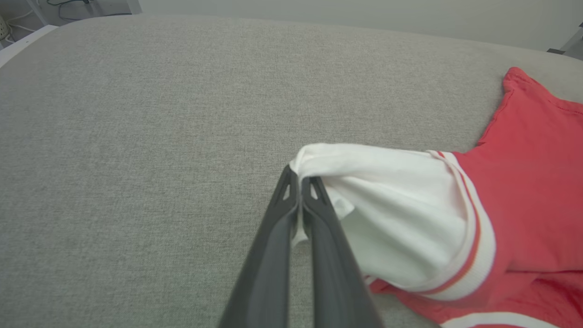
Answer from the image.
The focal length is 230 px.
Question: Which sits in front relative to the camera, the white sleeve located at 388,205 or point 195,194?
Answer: The white sleeve located at 388,205, I think.

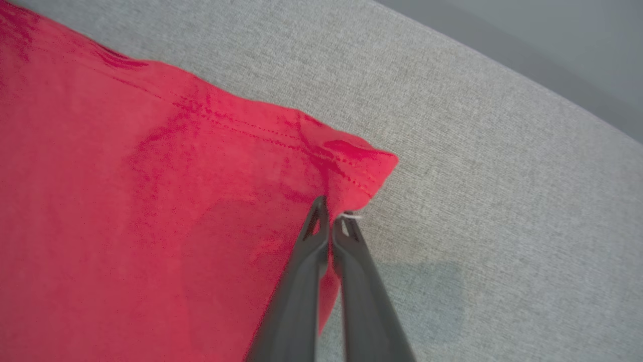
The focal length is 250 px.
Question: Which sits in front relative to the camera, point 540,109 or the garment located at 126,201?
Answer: The garment located at 126,201, I think.

